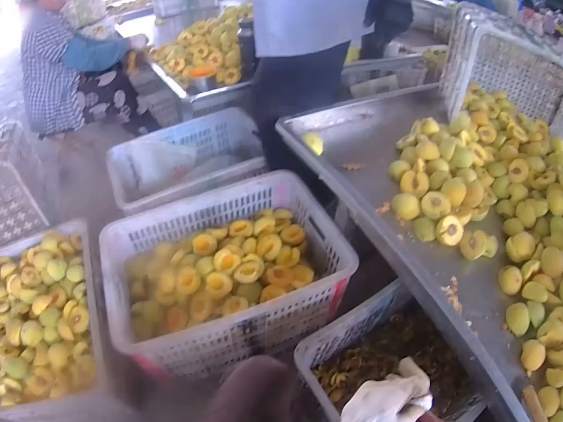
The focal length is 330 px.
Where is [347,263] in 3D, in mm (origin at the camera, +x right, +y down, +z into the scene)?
(141, 108, 682)

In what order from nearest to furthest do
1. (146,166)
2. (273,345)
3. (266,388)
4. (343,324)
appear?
(266,388), (343,324), (273,345), (146,166)

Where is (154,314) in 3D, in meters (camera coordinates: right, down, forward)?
(-0.285, 0.240, 0.698)

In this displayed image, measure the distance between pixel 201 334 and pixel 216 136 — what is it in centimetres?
78.3

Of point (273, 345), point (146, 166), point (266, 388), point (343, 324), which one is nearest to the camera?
point (266, 388)

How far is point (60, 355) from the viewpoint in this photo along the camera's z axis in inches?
19.86

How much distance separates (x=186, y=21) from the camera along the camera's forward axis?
2038 millimetres

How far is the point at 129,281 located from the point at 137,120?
77.2cm

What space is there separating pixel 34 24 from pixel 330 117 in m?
1.089

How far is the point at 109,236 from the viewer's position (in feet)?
2.337

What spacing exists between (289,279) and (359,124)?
1.432 feet

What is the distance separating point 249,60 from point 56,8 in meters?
0.763

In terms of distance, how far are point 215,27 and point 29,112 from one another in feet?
2.639

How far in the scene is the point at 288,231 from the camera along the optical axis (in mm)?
872

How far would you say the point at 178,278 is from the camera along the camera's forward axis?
71.0 centimetres

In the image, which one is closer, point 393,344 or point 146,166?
point 393,344

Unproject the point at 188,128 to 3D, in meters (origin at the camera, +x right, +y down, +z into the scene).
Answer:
(-0.319, -0.292, 1.105)

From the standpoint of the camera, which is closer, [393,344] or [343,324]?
[343,324]

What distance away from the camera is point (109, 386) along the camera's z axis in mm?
568

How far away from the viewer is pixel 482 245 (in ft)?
1.799

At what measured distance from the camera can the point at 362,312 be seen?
0.643 meters

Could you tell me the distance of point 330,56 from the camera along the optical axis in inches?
29.25
